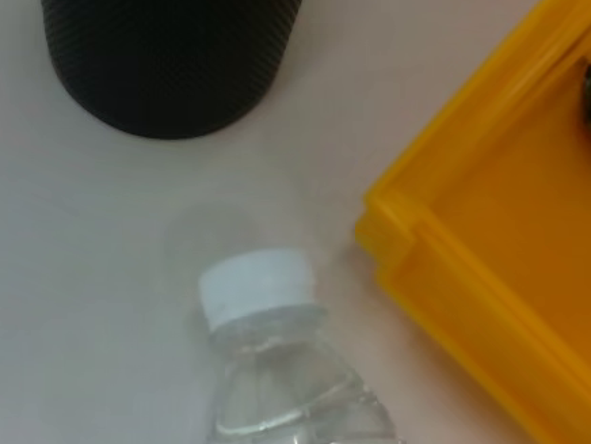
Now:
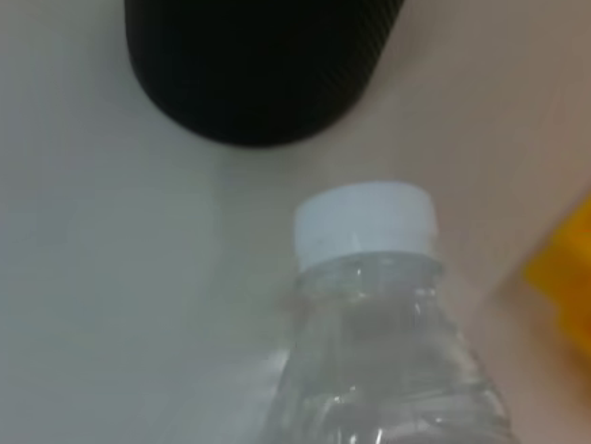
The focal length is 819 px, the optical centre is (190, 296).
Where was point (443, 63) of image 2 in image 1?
[350, 62]
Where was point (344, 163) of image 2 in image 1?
[254, 157]
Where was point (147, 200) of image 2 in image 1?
[66, 190]
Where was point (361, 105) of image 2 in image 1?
[271, 101]
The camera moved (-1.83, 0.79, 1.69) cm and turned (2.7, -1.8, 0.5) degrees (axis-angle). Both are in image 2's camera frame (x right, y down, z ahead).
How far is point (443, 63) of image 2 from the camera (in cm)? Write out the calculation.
In image 1: (350, 62)
Lens distortion: small
With the camera's turn undone = (350, 62) rotated by (-2.7, 1.8, -0.5) degrees = (373, 100)
Disparity in x = 373 − 443 = -70 px
Pixels from centre = 373 − 190 = 183 px
Depth = (focal length × move right − pixels from centre × move ahead) / disparity = (819 × (-1.83) − 183 × 1.69) / (-70) = (-1498.77 − 309.27) / (-70) = -1808.04 / (-70) = 25.8 cm
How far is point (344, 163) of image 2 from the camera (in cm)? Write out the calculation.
In image 1: (254, 157)
Lens distortion: small
With the camera's turn undone = (254, 157) rotated by (-2.7, 1.8, -0.5) degrees = (278, 195)
Disparity in x = 278 − 344 = -66 px
Pixels from centre = 278 − 190 = 88 px
Depth = (focal length × move right − pixels from centre × move ahead) / disparity = (819 × (-1.83) − 88 × 1.69) / (-66) = (-1498.77 − 148.72) / (-66) = -1647.49 / (-66) = 25.0 cm
